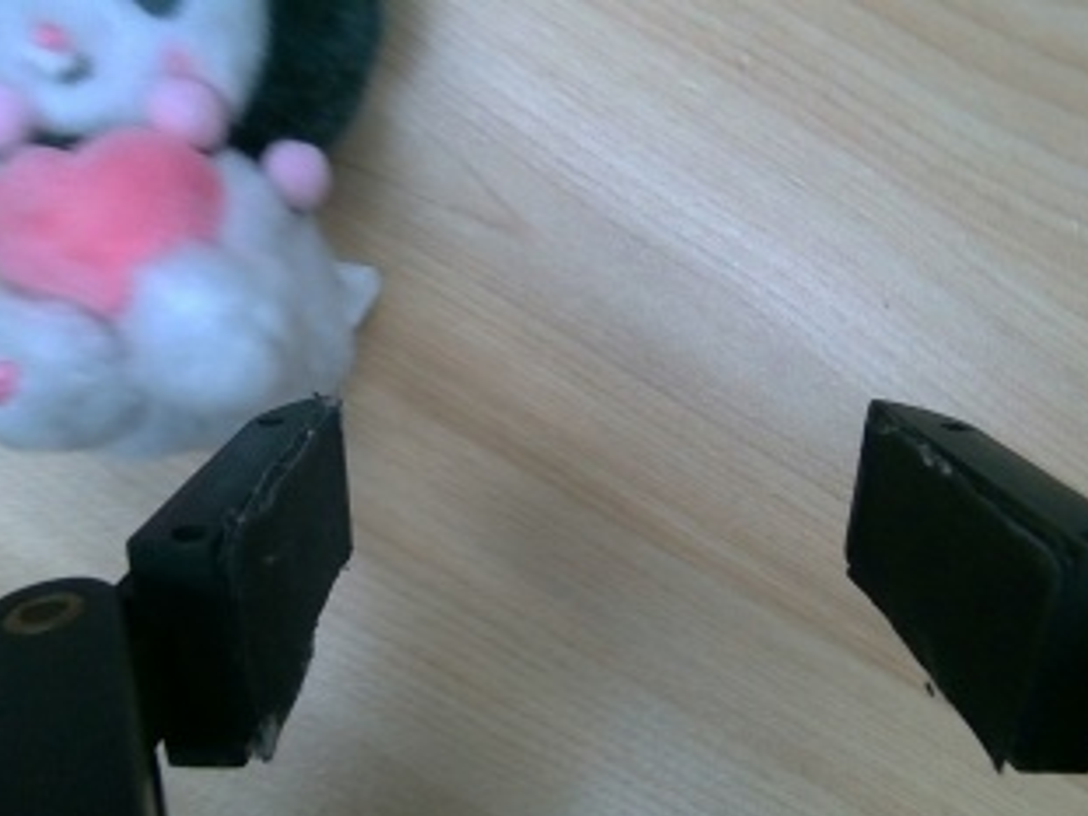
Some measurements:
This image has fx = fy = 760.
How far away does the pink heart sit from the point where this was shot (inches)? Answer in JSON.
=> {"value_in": 4}
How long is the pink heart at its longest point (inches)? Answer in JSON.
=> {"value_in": 1}
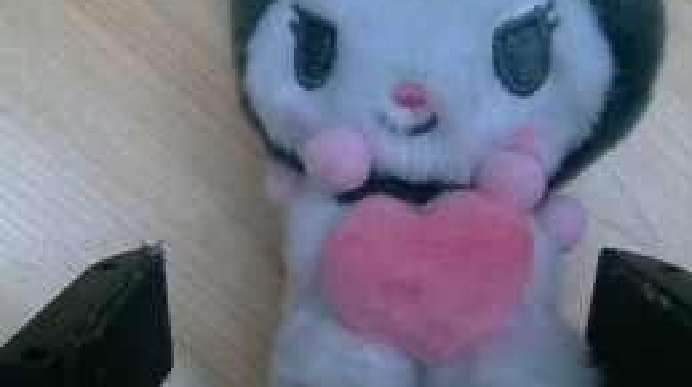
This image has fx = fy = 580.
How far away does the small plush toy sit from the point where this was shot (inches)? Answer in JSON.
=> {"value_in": 3}
